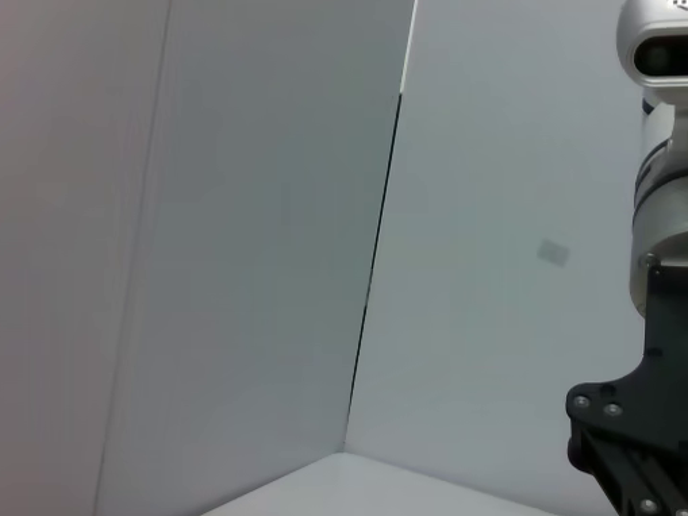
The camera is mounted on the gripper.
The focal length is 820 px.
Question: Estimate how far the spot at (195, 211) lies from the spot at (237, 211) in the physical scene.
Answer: 5.8 cm

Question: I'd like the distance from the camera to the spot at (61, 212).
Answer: 51.4 cm

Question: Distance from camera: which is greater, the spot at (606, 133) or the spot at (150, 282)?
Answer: the spot at (606, 133)

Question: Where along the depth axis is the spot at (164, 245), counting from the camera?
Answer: 61.0 cm

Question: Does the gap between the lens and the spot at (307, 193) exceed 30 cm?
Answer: yep

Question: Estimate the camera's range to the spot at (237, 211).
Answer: 68.8 cm

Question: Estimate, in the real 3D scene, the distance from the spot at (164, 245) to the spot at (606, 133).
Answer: 48.6 cm

